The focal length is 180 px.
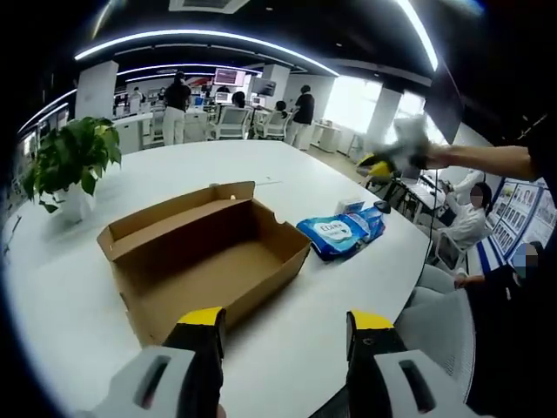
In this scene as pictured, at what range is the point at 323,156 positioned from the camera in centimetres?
394.0

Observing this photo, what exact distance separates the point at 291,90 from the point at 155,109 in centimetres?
459.3

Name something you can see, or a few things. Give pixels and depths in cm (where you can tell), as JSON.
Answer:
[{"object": "small white carton", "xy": [352, 207], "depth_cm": 53.2}, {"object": "round white table", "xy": [287, 174], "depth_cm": 74.5}, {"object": "blue wipes pack", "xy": [344, 233], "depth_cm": 43.7}, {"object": "potted plant", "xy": [70, 161]}, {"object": "brown cardboard shoe box", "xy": [209, 252], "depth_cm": 33.8}]

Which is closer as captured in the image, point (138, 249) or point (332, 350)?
point (138, 249)

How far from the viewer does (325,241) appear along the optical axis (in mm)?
379

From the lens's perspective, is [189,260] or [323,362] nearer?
[323,362]

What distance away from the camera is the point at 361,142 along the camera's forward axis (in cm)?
403.7

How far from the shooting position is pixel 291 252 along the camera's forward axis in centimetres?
34.7

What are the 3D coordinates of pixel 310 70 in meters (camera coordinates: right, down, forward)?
(0.716, -4.686, 4.010)

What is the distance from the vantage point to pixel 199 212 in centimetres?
32.6

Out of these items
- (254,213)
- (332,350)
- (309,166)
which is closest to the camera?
(332,350)

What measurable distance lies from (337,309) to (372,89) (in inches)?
206.98

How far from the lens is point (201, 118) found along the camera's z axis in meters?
2.319

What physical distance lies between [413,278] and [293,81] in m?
6.453

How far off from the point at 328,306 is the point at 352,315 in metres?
0.236

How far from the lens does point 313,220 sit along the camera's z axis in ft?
1.485

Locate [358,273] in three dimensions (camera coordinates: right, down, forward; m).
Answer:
(0.166, 0.108, 0.394)

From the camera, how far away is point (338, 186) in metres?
0.781
